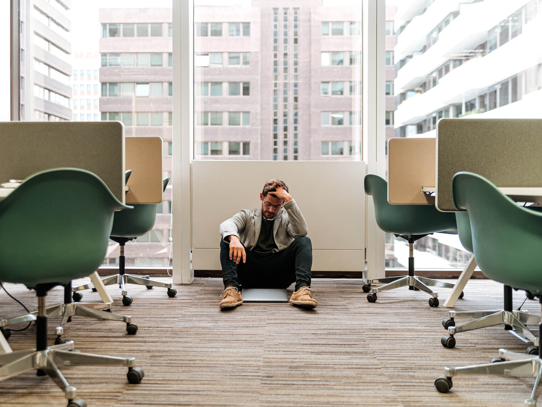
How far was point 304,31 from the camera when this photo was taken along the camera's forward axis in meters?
3.18

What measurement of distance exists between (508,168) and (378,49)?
1.73m

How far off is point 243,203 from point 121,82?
149 centimetres

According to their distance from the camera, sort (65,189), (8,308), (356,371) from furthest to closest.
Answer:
1. (8,308)
2. (356,371)
3. (65,189)

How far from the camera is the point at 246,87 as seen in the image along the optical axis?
3237 mm

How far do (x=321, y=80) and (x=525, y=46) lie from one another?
1.67 meters

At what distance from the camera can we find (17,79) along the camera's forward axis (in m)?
3.22

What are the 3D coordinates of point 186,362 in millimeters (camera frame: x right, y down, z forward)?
(-338, 637, 1516)

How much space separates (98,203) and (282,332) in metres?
1.10

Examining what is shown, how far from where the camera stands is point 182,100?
296cm

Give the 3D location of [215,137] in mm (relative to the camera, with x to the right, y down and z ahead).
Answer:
(-476, -561, 3224)

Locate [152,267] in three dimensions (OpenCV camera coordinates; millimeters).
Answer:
(-1011, 546, 3245)

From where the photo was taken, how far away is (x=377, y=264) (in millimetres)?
2990

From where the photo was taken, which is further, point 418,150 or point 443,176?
point 418,150

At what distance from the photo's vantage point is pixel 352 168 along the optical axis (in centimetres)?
299

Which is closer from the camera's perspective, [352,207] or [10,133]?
[10,133]

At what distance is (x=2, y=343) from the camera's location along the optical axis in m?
1.42

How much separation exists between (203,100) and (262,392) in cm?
251

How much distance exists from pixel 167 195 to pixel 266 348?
1.88 meters

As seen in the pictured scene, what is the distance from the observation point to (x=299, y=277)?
2.39m

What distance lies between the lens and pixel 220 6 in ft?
10.4

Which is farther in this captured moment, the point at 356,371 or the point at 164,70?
the point at 164,70

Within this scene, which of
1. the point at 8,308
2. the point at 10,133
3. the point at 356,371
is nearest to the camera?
the point at 356,371
